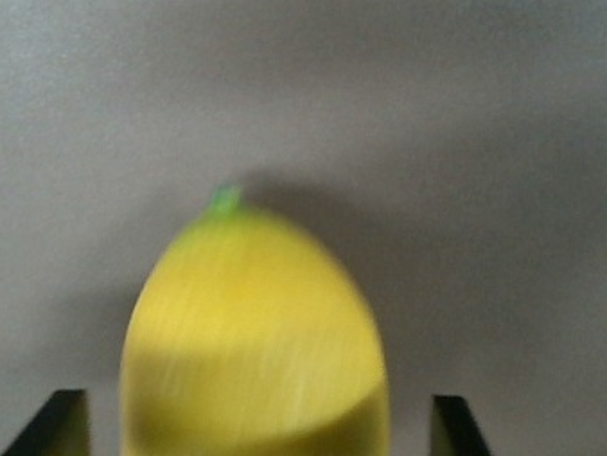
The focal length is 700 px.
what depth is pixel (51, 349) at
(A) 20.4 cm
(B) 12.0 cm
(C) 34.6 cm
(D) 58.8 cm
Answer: (A)
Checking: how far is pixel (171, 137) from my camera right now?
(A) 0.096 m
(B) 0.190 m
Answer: (B)
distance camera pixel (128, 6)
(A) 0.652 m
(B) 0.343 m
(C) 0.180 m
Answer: (C)
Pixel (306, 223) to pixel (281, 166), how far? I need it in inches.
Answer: 0.7 in.
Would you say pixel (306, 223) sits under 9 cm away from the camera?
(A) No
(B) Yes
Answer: (A)
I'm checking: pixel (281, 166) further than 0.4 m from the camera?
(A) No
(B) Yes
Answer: (A)
